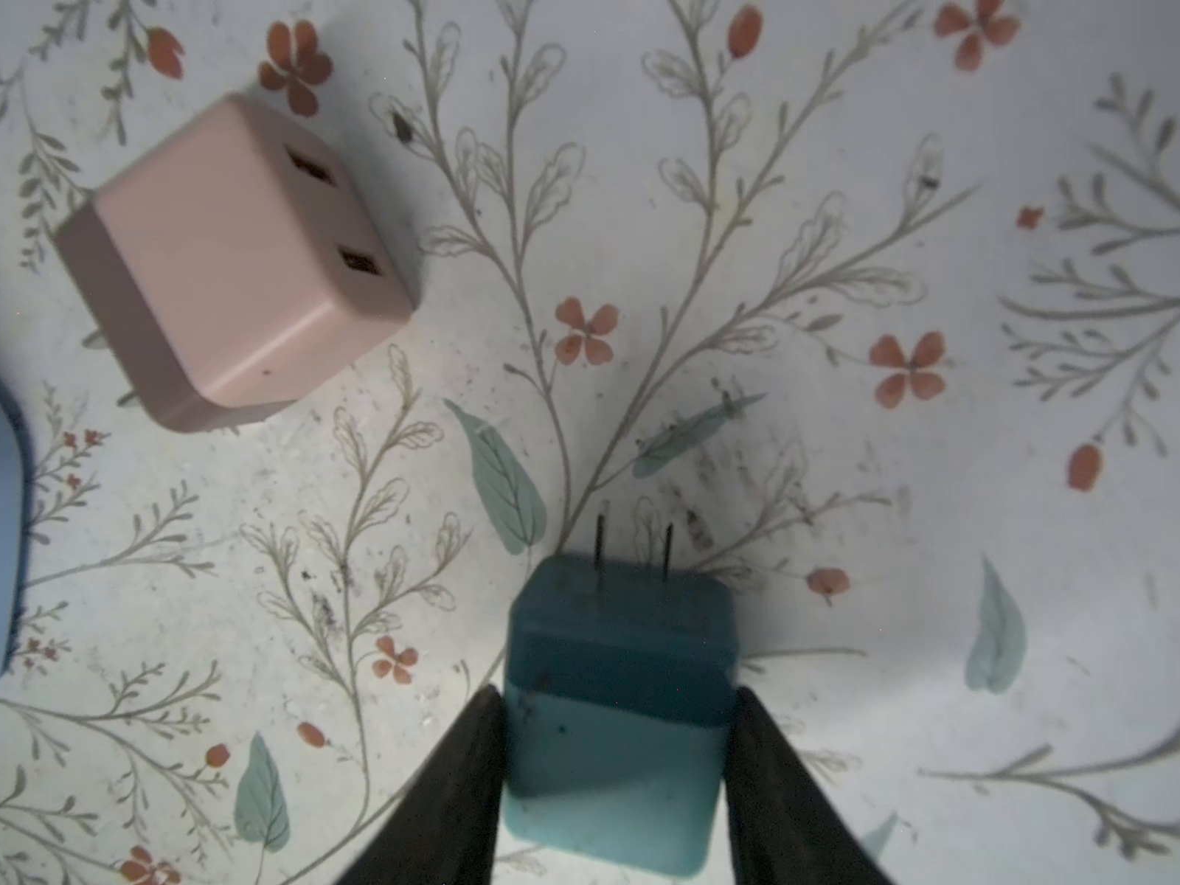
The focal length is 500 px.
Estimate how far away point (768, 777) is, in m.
0.07
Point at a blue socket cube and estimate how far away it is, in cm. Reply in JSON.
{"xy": [619, 674], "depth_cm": 8.3}
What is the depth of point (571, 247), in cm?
10.0
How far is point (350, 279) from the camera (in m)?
0.09
